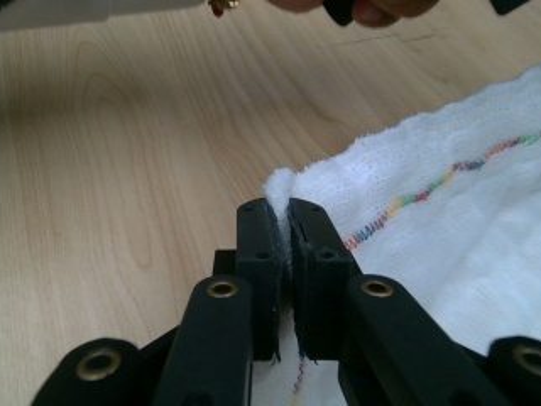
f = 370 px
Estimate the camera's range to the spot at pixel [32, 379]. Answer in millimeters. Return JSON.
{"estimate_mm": 131}
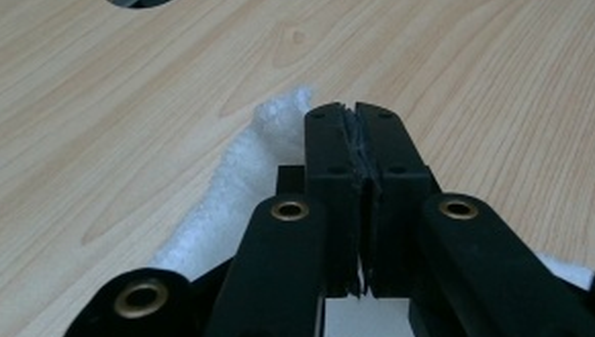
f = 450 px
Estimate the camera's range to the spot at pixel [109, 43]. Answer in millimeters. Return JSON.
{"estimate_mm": 226}
